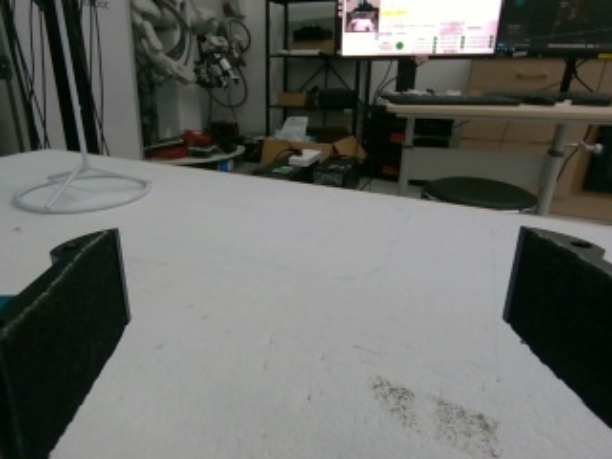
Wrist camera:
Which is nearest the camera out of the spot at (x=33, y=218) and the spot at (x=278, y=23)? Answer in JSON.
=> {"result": "spot at (x=33, y=218)"}
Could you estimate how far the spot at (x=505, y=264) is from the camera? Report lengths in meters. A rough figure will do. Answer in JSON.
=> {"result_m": 0.3}
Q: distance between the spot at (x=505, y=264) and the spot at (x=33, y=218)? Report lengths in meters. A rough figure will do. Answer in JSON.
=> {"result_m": 0.4}
